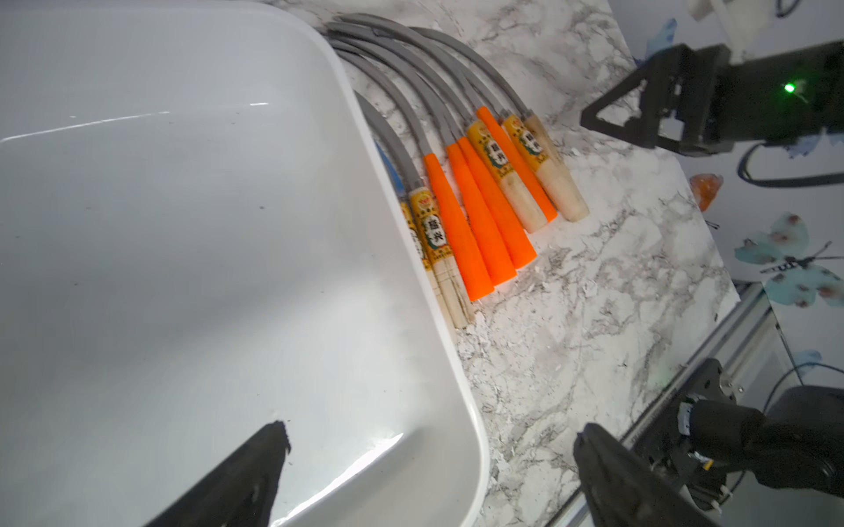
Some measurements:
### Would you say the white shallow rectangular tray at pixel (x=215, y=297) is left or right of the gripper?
left

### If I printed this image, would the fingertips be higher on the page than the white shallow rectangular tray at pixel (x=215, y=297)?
No.

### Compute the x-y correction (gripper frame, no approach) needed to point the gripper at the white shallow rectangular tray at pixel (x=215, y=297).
It's 0.155 m to the left and 0.029 m down.

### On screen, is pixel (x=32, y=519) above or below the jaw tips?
Pixel (x=32, y=519) appears below the jaw tips in the picture.

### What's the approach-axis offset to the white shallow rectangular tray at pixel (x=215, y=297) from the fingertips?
Looks like 0.123 m.

